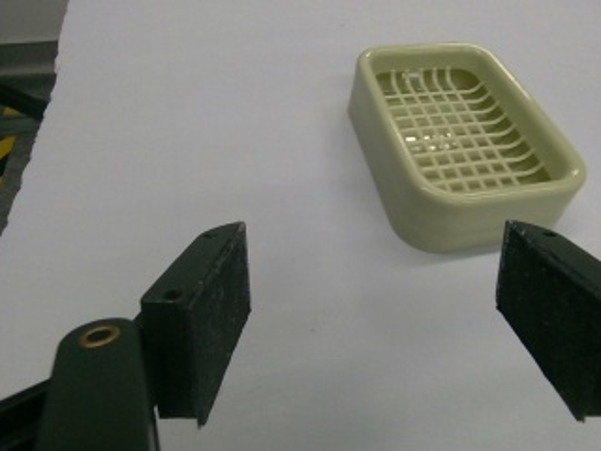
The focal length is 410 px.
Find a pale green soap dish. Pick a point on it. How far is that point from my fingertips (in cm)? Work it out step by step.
Where the fingertips would meet: pixel (367, 252), depth: about 11.4 cm
Pale green soap dish: pixel (474, 162), depth: about 20.2 cm
Ahead = object depth - fingertip depth = 20.2 - 11.4 = 8.8 cm
Right of the fingertips: about 6.1 cm
Down from the fingertips: about -3.9 cm
Straight-line distance = sqrt(ahead^2 + right^2 + down^2) = sqrt(8.8^2 + 6.1^2 + (-3.9)^2) = 11.4 cm
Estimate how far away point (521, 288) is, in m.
0.09
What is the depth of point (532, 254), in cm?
8.9
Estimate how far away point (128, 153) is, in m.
0.22
